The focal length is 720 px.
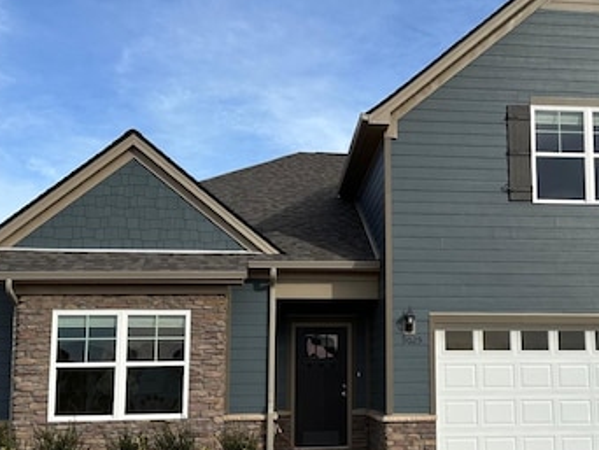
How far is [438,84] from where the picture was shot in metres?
11.5

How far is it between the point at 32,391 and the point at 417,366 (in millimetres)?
5522

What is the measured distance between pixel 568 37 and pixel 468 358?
5526 millimetres

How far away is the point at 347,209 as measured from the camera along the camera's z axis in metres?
14.5

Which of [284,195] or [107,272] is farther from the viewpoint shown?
[284,195]

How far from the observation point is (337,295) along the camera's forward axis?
11842 mm

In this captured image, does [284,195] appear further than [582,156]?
Yes

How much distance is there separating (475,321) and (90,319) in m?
5.72

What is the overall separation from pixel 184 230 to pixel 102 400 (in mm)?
2795

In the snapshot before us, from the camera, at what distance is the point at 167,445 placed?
9749mm

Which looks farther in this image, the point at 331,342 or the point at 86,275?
the point at 331,342

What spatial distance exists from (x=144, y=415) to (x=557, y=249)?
6726 millimetres

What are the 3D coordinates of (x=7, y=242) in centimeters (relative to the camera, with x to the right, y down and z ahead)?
(-432, 29, 1154)

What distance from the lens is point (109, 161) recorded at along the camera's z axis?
1162 centimetres

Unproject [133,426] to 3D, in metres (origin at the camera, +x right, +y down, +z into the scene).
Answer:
(-2.36, 2.91, 10.63)

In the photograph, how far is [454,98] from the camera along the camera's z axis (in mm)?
11516

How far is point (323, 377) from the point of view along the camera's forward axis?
1323 centimetres

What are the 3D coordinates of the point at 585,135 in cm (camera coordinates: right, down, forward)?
(463, -146, 1140)

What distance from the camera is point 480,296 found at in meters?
10.9

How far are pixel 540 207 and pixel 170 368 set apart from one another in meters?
6.18

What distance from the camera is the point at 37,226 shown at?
458 inches
